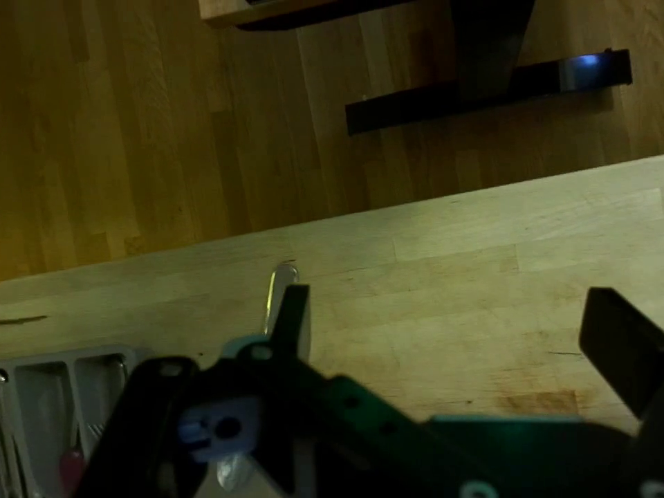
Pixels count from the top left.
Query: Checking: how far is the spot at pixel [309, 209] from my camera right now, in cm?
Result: 135.7 centimeters
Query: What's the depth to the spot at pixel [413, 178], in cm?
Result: 127.9 centimeters
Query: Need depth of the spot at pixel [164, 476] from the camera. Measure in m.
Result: 0.081 meters
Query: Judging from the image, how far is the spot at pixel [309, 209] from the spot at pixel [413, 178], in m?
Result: 0.288 meters
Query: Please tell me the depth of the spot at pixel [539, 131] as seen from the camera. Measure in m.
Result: 1.193 meters
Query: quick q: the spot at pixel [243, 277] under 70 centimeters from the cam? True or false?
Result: True
